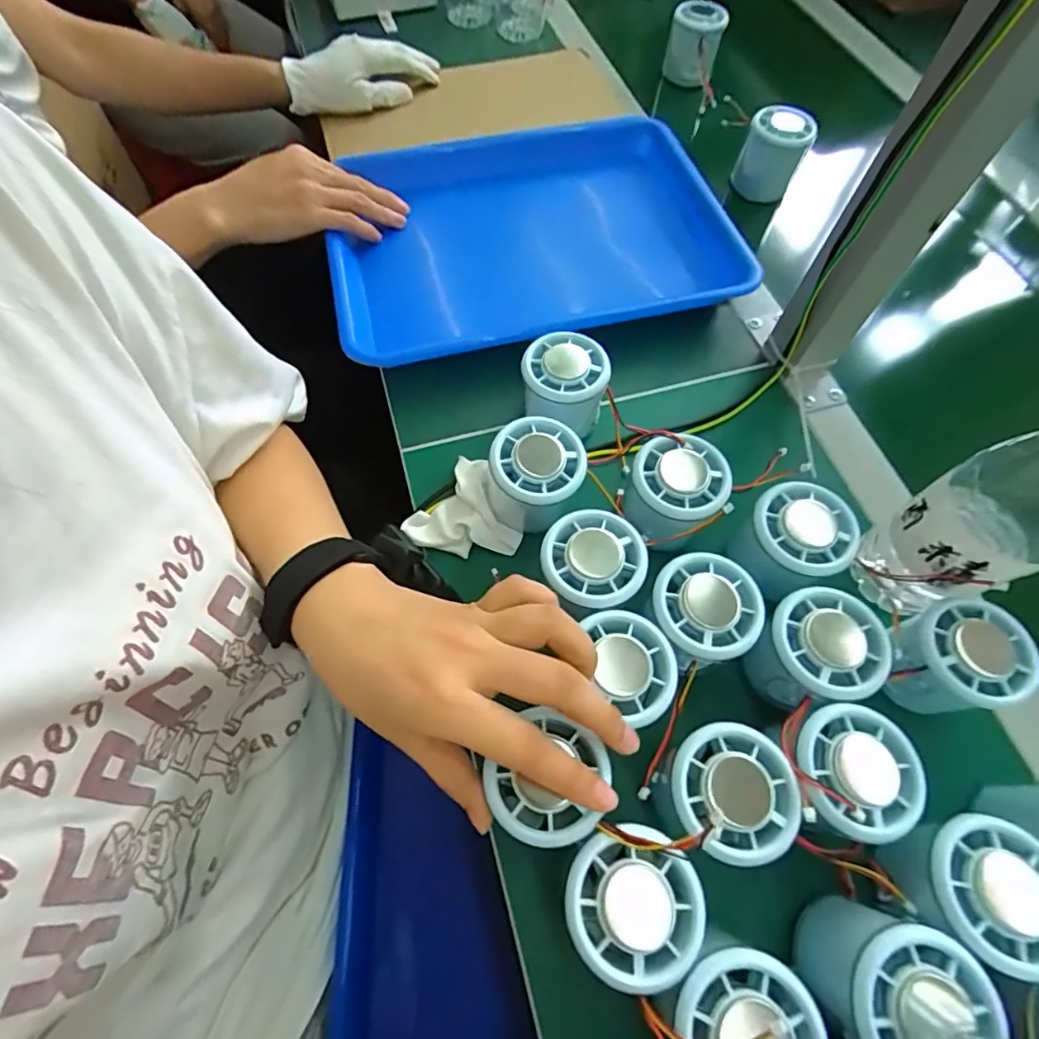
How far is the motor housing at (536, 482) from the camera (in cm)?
34.3
